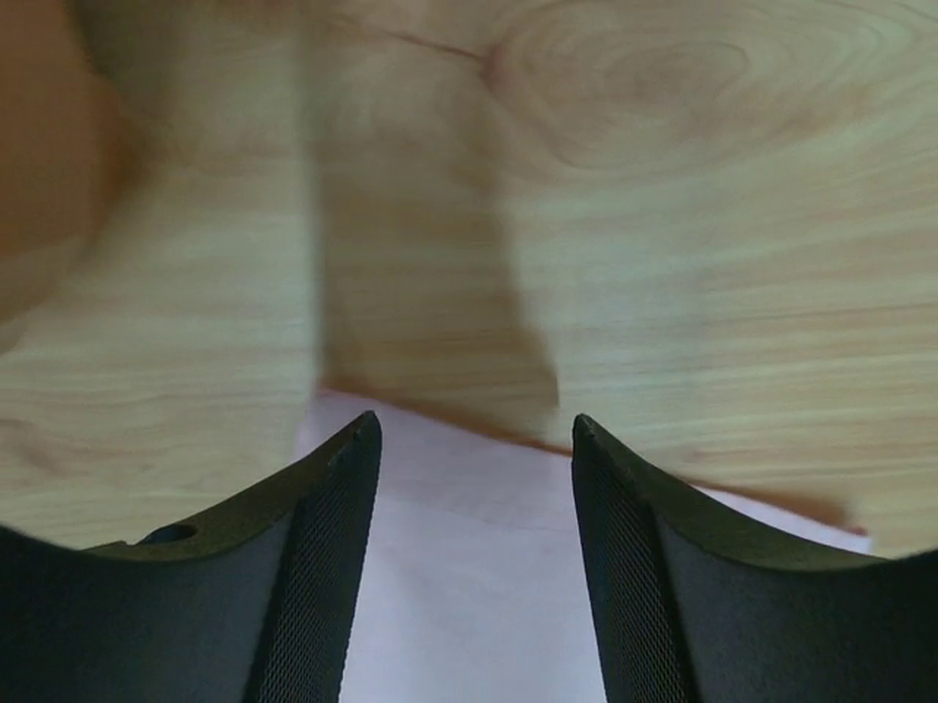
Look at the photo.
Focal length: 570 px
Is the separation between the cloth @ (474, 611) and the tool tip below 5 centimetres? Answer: nope
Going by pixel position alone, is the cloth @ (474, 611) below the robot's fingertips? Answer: yep
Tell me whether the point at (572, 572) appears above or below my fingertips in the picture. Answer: below
